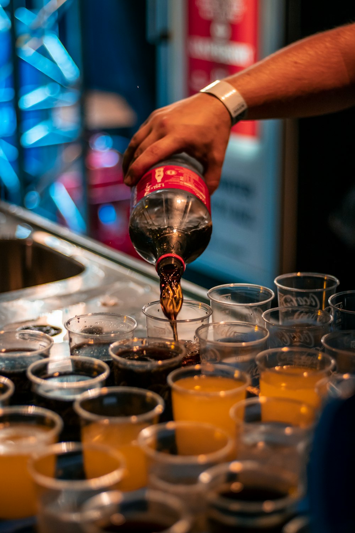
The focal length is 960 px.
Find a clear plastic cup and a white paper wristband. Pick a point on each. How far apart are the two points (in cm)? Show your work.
Clear plastic cup: at (183, 459), depth ~ 71.0 cm
White paper wristband: at (228, 98), depth ~ 118.4 cm
Offset across the image ~ 35.4 cm
Depth offset = 118.4 - 71.0 = 47.4 cm
Total distance = sqrt(offset across the image**2 + depth offset**2) = sqrt(35.4**2 + 47.4**2) = 59.2 cm
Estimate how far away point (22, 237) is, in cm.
154.5
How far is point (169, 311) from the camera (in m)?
1.006
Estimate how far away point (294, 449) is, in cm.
74.4
